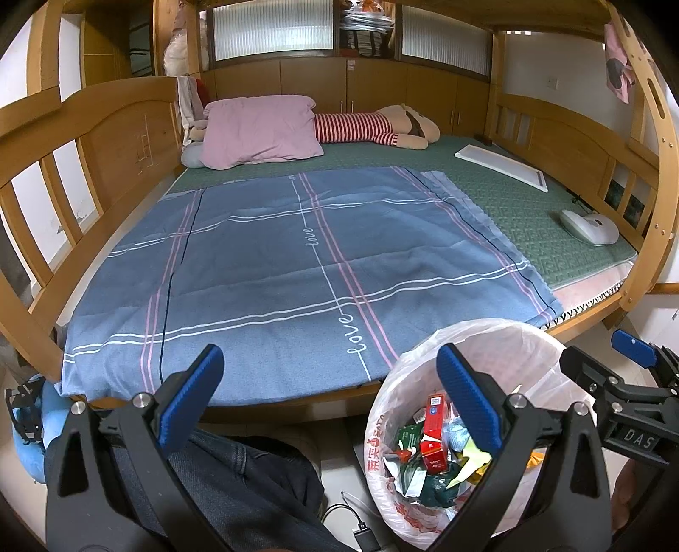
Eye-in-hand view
- Of the surface at x=502, y=371 and the blue plaid sheet @ x=297, y=263, which lies nearer to the camera? Answer in a sentence.
- I'd say the surface at x=502, y=371.
- If I'm looking through this camera, how far away is the surface at x=200, y=381? Round it. Tell me briefly.
- Somewhere near 0.09 metres.
- What is the depth value of the surface at x=419, y=445? Round it. Tell me briefly.
- Somewhere near 0.24 metres.
